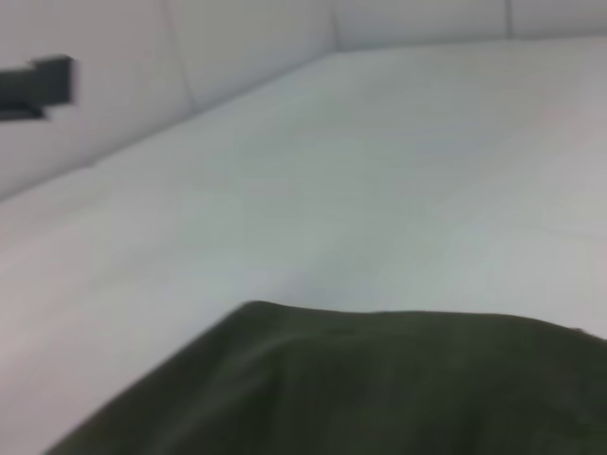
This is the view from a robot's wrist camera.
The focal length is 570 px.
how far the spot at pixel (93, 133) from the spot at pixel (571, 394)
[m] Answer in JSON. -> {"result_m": 0.806}
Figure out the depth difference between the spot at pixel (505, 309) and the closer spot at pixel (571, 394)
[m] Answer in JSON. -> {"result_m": 0.076}
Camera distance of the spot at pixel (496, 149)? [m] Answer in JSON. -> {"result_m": 0.575}
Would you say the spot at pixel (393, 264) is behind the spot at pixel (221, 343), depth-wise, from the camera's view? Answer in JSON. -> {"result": true}
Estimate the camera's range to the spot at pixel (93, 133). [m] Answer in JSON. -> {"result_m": 0.897}
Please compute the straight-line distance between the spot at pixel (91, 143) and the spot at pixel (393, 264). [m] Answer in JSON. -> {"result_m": 0.640}
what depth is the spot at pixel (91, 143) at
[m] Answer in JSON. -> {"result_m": 0.897}
